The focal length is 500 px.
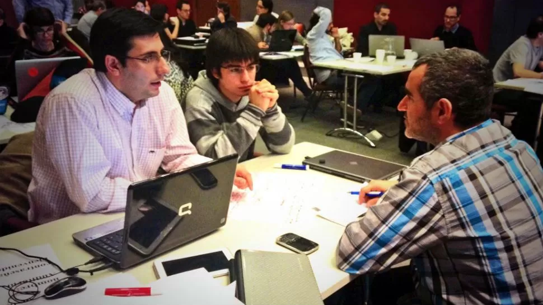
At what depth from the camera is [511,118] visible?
19.5 feet

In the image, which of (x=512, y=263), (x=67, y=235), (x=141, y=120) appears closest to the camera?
(x=512, y=263)

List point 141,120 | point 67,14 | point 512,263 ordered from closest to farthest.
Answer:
point 512,263, point 141,120, point 67,14

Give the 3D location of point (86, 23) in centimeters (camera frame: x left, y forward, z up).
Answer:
(269, 720, 188)

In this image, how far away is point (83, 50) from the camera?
443cm

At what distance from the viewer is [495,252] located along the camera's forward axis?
1254 millimetres

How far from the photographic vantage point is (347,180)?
6.45 ft

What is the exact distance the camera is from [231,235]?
1.52 metres

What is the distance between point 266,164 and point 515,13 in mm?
5866

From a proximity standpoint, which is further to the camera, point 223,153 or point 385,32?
point 385,32

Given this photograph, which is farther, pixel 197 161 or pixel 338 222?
pixel 197 161

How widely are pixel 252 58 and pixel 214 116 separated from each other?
32 cm

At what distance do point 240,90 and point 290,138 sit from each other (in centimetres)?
32

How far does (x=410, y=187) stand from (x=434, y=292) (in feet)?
1.02

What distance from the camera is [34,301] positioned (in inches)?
45.8

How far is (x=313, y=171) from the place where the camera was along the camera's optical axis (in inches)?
81.6

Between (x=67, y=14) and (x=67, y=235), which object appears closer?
(x=67, y=235)

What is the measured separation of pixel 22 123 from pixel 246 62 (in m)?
1.42

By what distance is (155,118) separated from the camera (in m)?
1.93

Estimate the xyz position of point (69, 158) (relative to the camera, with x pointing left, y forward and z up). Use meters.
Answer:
(0.65, 1.59, -0.02)

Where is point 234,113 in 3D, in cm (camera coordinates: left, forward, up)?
(17, 232, 18)

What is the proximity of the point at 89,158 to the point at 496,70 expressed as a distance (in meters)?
4.75

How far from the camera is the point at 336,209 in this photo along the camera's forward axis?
5.56 feet
